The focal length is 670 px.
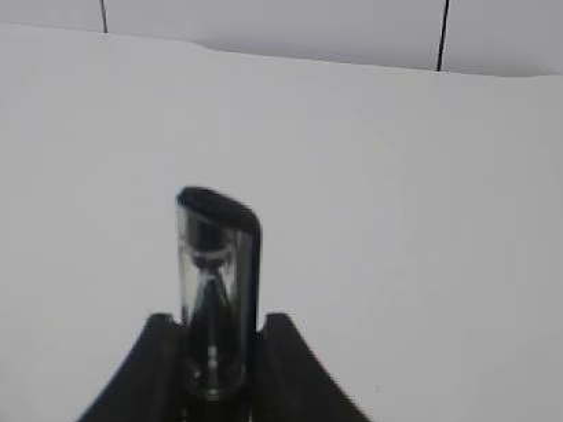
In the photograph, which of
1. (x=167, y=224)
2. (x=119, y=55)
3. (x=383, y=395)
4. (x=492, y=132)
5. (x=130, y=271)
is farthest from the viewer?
(x=119, y=55)

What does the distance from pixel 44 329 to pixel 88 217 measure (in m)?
0.112

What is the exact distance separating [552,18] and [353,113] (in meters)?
0.218

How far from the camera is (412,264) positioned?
1.332ft

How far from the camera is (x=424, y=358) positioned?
339mm

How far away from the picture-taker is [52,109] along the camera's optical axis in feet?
2.036

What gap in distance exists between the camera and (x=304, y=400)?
3.43 inches

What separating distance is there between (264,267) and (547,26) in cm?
41.9

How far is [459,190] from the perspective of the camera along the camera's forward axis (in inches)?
18.93

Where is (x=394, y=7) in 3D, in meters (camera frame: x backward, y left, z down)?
(-0.691, -0.113, -0.206)

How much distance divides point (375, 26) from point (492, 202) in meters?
0.307

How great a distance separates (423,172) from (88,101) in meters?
0.326

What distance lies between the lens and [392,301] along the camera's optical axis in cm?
37.6

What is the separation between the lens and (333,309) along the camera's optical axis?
0.370 m

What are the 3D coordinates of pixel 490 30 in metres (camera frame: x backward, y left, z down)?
(-0.677, -0.202, -0.176)

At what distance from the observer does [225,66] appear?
71.1 cm

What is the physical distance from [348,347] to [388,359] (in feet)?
0.066

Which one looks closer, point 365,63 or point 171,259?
point 171,259

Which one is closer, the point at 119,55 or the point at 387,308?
the point at 387,308

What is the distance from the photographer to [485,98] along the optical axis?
62.1cm

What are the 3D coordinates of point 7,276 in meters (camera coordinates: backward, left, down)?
(-0.395, 0.164, 0.040)

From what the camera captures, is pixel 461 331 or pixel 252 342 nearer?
pixel 252 342

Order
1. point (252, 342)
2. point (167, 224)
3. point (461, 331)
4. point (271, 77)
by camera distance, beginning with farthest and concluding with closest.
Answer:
point (271, 77) > point (167, 224) > point (461, 331) > point (252, 342)
